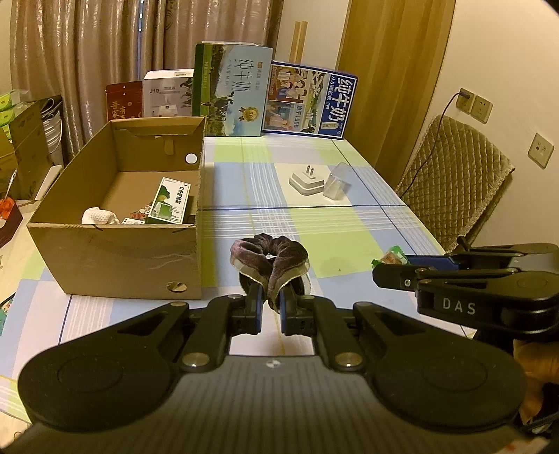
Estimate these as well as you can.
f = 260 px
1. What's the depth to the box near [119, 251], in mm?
246 millimetres or so.
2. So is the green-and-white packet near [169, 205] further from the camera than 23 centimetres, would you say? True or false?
true
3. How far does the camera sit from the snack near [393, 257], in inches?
Around 7.6 inches.
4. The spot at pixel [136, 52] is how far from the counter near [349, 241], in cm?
approx 154.1 centimetres
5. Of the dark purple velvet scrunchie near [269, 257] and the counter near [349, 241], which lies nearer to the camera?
It looks like the dark purple velvet scrunchie is nearer.
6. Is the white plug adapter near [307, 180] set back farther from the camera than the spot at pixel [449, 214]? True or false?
false
